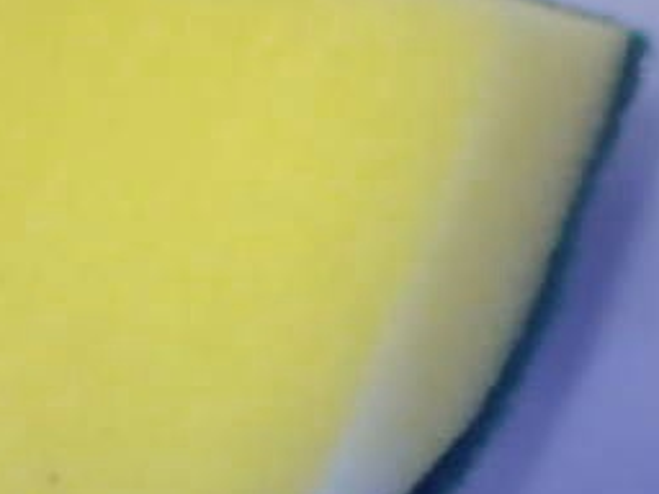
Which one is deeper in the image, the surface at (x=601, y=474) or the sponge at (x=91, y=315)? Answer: surface at (x=601, y=474)
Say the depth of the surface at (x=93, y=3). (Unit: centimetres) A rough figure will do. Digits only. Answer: 9
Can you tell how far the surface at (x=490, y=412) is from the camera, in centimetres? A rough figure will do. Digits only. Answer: 12
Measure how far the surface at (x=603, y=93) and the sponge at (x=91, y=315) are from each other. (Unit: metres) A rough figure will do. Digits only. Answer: 0.05
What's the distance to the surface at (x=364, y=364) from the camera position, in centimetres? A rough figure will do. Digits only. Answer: 9
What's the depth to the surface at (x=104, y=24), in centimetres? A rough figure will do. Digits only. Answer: 9
